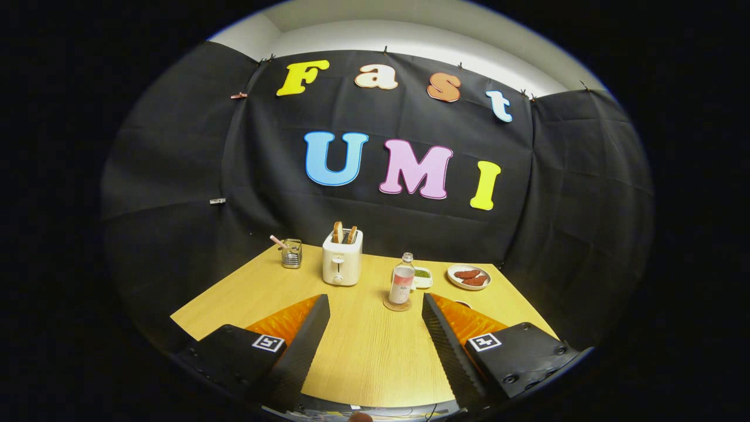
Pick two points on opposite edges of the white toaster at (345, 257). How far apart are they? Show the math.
True size ≈ 12.2 cm
Edges: (322, 257), (361, 257)
Apparent size = 361 - 322 = 39 px
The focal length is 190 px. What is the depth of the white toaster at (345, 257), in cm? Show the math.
Distance = focal length × true size / apparent size = 190 × 12.2 / 39 = 59.4 cm
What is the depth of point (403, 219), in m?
0.94
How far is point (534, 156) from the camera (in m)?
0.87
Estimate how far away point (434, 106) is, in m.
0.80
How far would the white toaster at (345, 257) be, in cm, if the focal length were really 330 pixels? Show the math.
Distance = focal length × true size / apparent size = 330 × 12.2 / 39 = 103.2 cm
